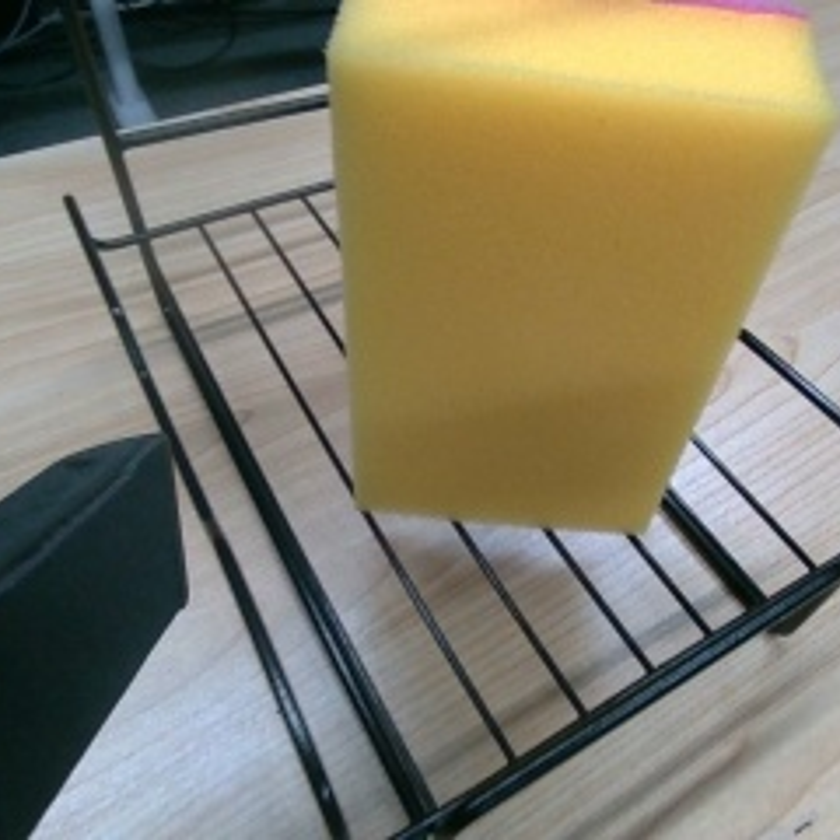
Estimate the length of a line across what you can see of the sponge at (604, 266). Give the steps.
Physical size ≈ 6.7 cm
Opposite edges: (344, 266), (768, 266)
Apparent size = 768 - 344 = 424 px
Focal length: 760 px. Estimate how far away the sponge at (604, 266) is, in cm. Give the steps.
Distance = focal length * physical size / apparent size = 760 * 6.7 / 424 = 12.0 cm
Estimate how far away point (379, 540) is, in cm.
20.2
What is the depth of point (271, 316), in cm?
26.6
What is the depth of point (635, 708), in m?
0.146
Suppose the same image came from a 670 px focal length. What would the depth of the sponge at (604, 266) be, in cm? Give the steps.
Distance = focal length * physical size / apparent size = 670 * 6.7 / 424 = 10.6 cm
